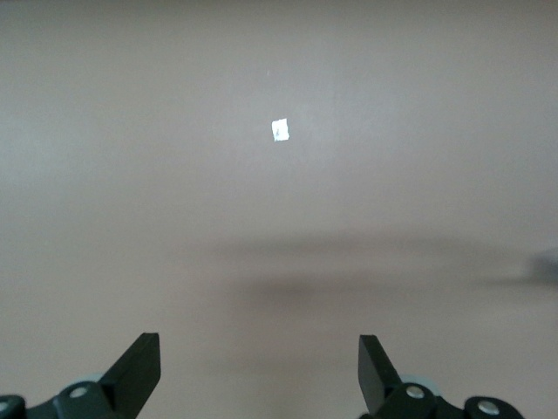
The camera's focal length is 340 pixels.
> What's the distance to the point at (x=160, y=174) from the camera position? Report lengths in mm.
Approximately 587 mm
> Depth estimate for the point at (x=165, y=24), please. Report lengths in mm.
Approximately 552 mm
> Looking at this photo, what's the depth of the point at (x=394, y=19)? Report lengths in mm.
Approximately 521 mm
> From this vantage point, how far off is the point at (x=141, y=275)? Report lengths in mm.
Approximately 615 mm
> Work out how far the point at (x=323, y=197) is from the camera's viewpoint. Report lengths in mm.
Approximately 568 mm
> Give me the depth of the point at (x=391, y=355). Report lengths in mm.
Approximately 593 mm
